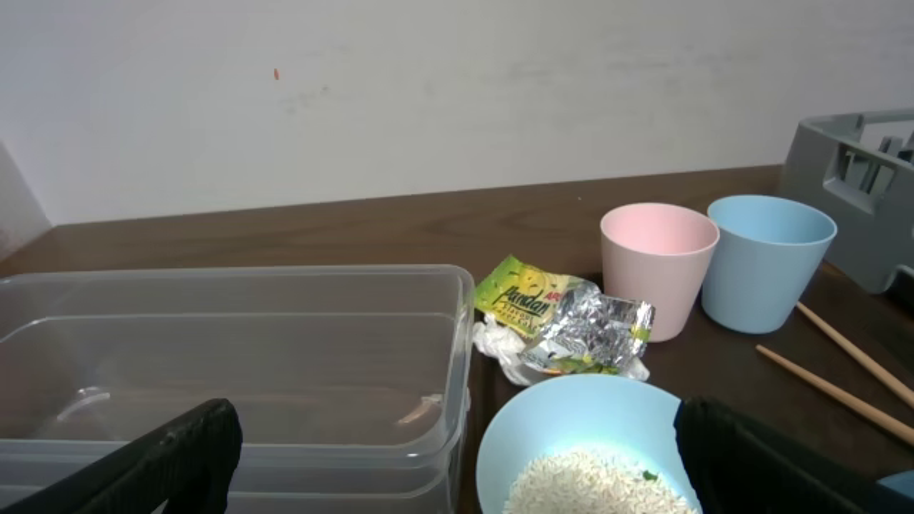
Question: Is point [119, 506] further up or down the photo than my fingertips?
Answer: down

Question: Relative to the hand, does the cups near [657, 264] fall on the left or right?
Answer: right

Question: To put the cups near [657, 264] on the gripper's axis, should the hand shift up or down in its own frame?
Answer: down

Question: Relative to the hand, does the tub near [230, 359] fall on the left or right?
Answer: left

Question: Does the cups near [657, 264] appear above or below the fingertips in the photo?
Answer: above

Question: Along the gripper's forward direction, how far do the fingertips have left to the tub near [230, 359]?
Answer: 18.6 cm

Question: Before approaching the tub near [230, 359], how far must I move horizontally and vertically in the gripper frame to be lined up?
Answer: 16.0 cm left, 13.3 cm down

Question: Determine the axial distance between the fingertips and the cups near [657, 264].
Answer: 18.8 cm

